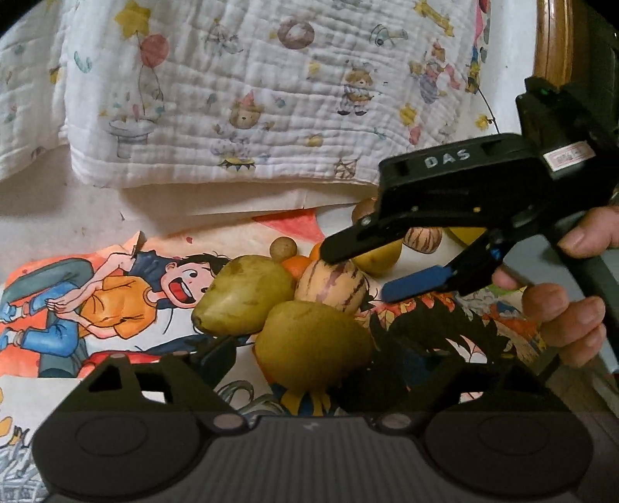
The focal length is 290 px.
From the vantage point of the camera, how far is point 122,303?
199mm

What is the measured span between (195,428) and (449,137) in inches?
16.89

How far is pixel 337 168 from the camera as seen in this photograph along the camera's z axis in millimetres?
301

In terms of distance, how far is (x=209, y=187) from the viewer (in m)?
0.245

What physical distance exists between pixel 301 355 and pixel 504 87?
23.43 inches

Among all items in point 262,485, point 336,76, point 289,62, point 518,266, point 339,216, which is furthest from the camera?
point 339,216

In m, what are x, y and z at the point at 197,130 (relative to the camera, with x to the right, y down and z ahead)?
(-0.091, -0.110, 0.197)

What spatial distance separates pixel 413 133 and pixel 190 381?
0.354 metres

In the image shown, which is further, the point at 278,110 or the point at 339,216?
the point at 339,216

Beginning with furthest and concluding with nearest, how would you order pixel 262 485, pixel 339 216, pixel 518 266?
1. pixel 339 216
2. pixel 518 266
3. pixel 262 485

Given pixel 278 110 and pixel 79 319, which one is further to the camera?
pixel 278 110

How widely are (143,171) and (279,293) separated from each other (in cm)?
13.2

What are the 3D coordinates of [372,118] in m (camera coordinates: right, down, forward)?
(0.067, -0.166, 0.283)

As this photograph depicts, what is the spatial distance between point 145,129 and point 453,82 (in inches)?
14.26

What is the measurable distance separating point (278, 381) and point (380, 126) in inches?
11.15

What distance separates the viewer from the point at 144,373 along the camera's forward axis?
77mm

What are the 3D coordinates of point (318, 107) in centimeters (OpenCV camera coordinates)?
(0.6, -15.8, 25.2)

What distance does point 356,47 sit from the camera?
22.7 cm

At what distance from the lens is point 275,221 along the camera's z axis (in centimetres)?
32.4

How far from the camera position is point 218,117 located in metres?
0.205

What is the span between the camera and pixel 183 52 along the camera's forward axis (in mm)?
152

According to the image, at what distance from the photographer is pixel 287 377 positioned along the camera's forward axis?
152mm

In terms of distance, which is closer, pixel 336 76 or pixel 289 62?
pixel 289 62
